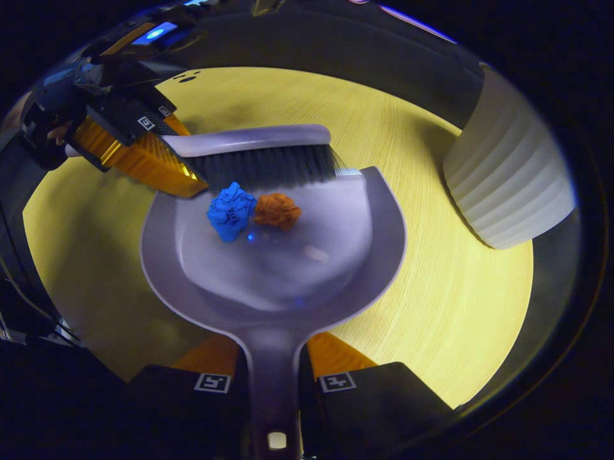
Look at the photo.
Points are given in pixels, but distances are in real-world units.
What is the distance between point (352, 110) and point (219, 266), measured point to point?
~317 mm

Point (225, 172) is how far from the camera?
~161 mm

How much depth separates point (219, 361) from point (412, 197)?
~126 mm

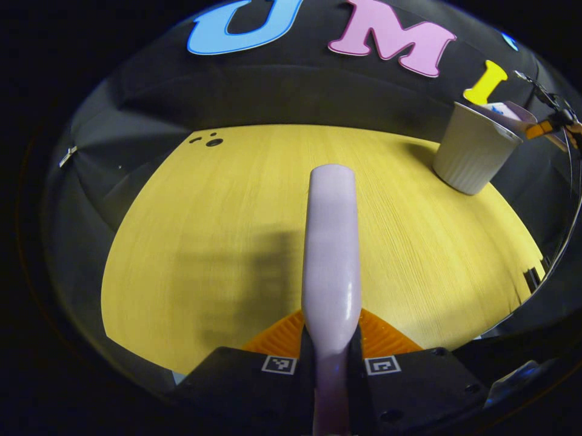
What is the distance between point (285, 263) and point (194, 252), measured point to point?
~149 mm

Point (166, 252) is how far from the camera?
~279 mm

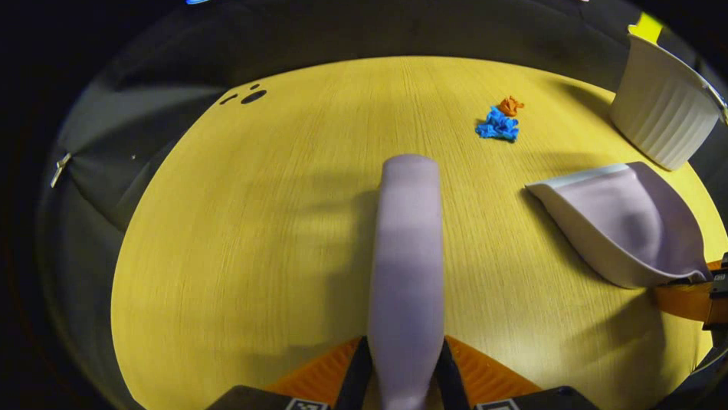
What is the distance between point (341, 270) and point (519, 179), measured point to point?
~185 mm

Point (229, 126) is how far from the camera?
~345 mm

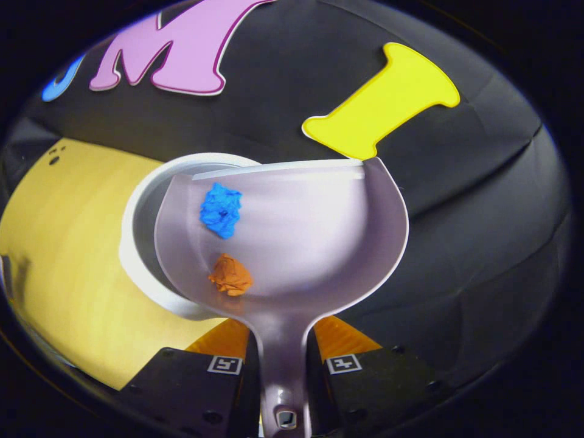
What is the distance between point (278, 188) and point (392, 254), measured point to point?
~115 mm

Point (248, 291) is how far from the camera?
~145 mm

